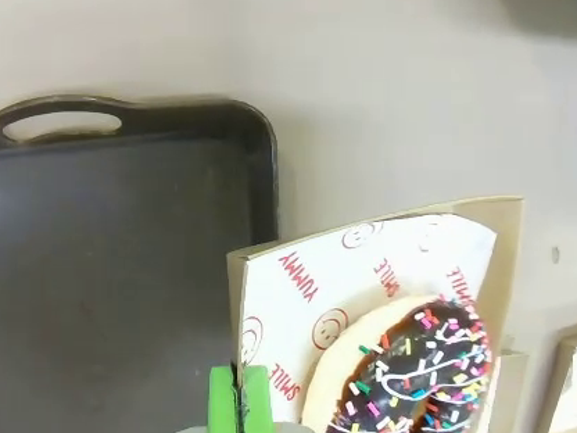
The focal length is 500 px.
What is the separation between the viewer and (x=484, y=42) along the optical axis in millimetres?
353

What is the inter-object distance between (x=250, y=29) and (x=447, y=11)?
0.148m

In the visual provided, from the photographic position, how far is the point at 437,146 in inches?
14.43

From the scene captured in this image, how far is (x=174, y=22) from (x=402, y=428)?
284 mm

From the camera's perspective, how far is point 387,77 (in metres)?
0.349

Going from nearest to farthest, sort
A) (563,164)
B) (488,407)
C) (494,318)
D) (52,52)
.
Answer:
(494,318) < (52,52) < (563,164) < (488,407)

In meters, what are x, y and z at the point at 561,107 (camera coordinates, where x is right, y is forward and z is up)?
(0.230, 0.375, 0.093)

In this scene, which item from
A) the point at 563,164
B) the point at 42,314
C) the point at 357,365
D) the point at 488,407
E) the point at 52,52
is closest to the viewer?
the point at 357,365

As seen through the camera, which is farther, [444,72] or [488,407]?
[488,407]

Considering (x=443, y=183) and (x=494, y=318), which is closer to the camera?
(x=494, y=318)

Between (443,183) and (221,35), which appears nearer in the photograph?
(221,35)

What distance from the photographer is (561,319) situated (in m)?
0.424

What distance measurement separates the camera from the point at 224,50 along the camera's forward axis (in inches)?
12.94

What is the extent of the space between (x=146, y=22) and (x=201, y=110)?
0.248 feet

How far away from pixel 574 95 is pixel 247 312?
0.369 meters

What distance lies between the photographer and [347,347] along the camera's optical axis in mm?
161

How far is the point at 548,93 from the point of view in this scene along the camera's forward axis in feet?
1.215

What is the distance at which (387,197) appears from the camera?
0.370 metres

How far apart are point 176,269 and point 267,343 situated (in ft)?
0.703

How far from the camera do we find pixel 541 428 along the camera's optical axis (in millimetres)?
446

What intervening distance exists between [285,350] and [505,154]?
0.966ft

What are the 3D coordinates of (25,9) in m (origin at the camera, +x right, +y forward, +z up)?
(-0.182, 0.300, 0.149)

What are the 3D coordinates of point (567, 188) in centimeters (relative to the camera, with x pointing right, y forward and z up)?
(24.5, 39.3, 2.7)
